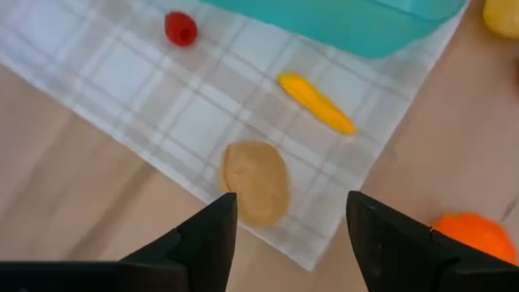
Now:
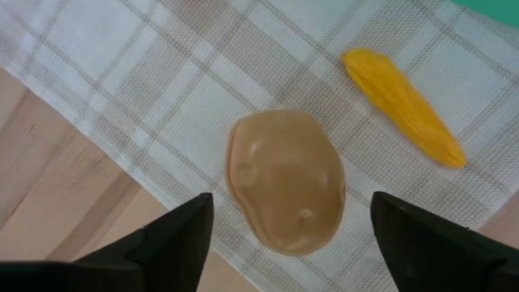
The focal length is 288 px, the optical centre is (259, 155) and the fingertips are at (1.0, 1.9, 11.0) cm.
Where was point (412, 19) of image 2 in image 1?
[314, 56]
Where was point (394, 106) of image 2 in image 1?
[312, 104]
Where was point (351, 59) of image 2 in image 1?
[284, 79]
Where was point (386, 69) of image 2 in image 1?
[304, 84]
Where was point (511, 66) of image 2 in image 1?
[369, 76]
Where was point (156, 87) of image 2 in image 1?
[166, 105]
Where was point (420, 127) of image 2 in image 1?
[327, 113]
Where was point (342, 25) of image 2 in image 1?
[276, 62]
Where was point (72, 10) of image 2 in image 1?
[108, 62]
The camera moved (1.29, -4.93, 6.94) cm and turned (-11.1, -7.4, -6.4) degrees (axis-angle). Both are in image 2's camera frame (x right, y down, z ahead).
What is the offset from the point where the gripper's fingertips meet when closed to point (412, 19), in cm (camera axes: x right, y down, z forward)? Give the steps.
Match in image 1: (314, 56)
Lens distortion: small
With the camera's turn undone = (314, 56) rotated by (11.1, 7.4, 6.4) degrees = (377, -7)
Shift in x = 377 - 412 = -35 px
Pixels from centre = 377 - 259 = 118 px
Depth = (focal length * move right - pixels from centre * move ahead) / shift = (288 * 1.29 - 118 * 6.94) / (-35) = (371.52 - 818.92) / (-35) = -447.4 / (-35) = 12.8 cm
Right of the camera = (x - centre x) * depth / focal length = (412 - 259) * 12.8 / 288 = 6.8 cm
Down from the camera = (y - centre y) * depth / focal length = (19 - 155) * 12.8 / 288 = -6.0 cm
Offset = (right, down, depth) - fingertips = (6.8, -6.0, 12.8) - (1.0, 1.9, 11.0) = (5.8, -7.9, 1.8) cm
Is that point where the fingertips would close? no
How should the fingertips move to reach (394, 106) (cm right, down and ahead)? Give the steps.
Match in image 1: (312, 104)
Lens distortion: small
With the camera's turn undone = (312, 104) rotated by (11.1, 7.4, 6.4) degrees = (365, 50)
Shift in y = 50 - 106 = -56 px
Pixels from centre = 50 - 155 = -105 px
Depth = (focal length * move down - pixels from centre * move ahead) / shift = (288 * (-4.93) - (-105) * 6.94) / (-56) = (-1419.84 - (-728.7)) / (-56) = -691.14 / (-56) = 12.3 cm
Right of the camera = (x - centre x) * depth / focal length = (394 - 259) * 12.3 / 288 = 5.8 cm
Down from the camera = (y - centre y) * depth / focal length = (106 - 155) * 12.3 / 288 = -2.1 cm
Offset = (right, down, depth) - fingertips = (5.8, -2.1, 12.3) - (1.0, 1.9, 11.0) = (4.8, -4.0, 1.3) cm
Is that point where the fingertips would close? no
